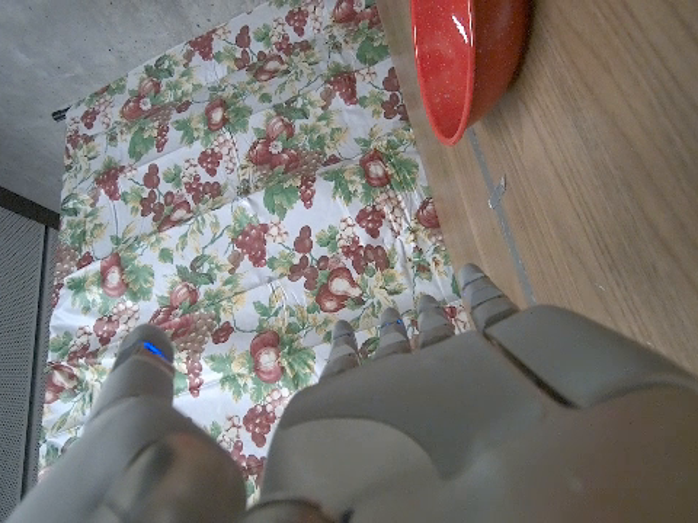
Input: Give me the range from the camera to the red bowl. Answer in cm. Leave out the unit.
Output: 23.3
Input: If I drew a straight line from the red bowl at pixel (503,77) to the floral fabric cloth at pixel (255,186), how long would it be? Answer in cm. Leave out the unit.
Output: 58.9
